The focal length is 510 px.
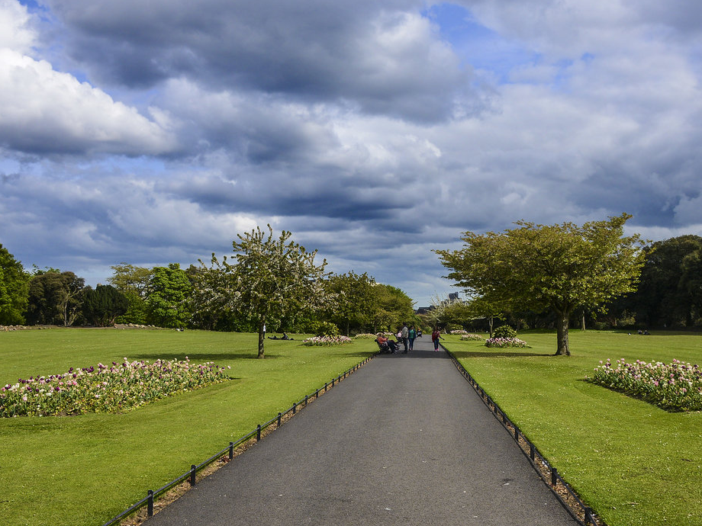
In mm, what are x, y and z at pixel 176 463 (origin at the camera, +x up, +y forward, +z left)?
(-3781, 9876, 3250)

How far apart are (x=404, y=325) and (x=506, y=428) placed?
28.2 metres

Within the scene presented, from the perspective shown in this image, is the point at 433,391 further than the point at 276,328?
No

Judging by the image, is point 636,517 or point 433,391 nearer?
point 636,517

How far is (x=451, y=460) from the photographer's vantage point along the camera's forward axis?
32.1ft

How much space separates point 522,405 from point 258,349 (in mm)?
25873

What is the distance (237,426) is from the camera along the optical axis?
13065 mm

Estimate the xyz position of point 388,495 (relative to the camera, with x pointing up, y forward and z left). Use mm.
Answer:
(-3603, 7876, -594)

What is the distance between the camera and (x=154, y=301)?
268ft

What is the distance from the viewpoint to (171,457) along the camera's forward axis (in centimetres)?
1031

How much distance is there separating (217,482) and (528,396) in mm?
11863

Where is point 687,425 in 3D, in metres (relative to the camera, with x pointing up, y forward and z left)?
(-4.08, 12.19, -8.40)

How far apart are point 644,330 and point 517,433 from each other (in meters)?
76.1

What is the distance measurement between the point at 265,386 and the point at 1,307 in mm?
64898

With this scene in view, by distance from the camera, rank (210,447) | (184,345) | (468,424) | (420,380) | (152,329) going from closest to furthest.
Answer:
(210,447)
(468,424)
(420,380)
(184,345)
(152,329)

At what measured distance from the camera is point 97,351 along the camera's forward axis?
114 feet

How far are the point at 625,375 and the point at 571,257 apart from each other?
12960 millimetres

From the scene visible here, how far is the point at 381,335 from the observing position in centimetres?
4083

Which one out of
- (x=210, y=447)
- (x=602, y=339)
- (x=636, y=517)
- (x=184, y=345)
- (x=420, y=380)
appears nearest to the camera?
(x=636, y=517)

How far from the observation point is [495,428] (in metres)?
12.4

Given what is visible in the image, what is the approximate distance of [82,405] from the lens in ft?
50.4

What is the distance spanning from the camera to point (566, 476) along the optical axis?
856 cm

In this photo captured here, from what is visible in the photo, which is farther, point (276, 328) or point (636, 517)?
point (276, 328)
